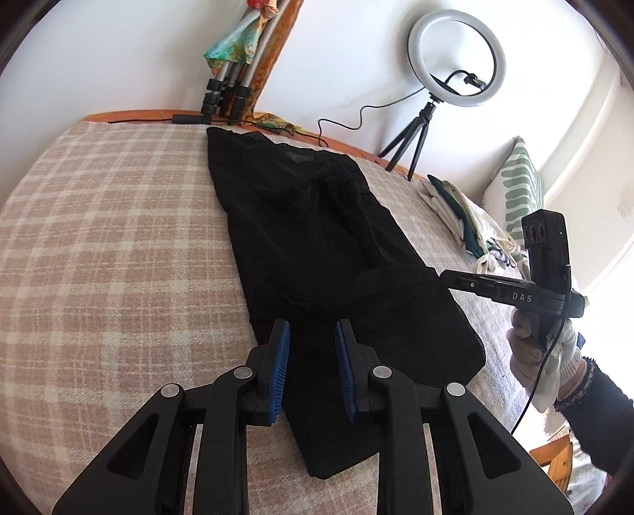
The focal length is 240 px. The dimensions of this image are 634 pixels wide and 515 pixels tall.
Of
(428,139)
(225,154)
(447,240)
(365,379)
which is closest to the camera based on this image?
(365,379)

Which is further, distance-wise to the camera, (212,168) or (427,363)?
(212,168)

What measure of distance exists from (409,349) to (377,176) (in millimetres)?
352

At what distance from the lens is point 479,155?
66.7 centimetres

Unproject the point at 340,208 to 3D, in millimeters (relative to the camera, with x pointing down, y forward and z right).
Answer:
(-58, 258, 29)

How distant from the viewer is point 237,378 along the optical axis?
0.072 m

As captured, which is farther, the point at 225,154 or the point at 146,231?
the point at 225,154

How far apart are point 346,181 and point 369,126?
1.090 ft

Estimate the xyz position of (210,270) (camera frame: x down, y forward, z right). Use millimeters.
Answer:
(7, 168, -76)

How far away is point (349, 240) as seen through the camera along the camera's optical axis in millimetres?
243

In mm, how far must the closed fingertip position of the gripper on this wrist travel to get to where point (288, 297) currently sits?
45

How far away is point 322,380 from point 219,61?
42.2cm

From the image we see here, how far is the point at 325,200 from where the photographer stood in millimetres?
266

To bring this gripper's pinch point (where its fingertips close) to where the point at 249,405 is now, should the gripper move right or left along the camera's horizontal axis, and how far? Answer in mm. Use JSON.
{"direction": "left", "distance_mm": 20}

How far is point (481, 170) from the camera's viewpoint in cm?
73.7

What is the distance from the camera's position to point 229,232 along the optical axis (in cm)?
19.3

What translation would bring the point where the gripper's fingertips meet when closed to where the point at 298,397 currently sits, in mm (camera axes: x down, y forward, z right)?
(47, 0, -8)

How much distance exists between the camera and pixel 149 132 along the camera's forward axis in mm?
249

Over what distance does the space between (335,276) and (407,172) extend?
1.684ft

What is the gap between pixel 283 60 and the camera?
324mm

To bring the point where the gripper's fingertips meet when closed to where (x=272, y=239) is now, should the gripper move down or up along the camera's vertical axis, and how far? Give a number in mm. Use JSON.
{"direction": "up", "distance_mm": 53}

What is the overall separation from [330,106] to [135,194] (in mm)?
416

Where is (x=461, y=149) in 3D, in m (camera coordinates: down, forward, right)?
(-0.367, 0.626, 0.485)

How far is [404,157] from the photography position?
594 millimetres

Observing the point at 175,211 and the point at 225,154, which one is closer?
the point at 175,211

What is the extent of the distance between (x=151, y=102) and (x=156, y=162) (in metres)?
0.223

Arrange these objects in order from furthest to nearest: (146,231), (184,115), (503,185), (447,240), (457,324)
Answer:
(503,185) → (447,240) → (184,115) → (457,324) → (146,231)
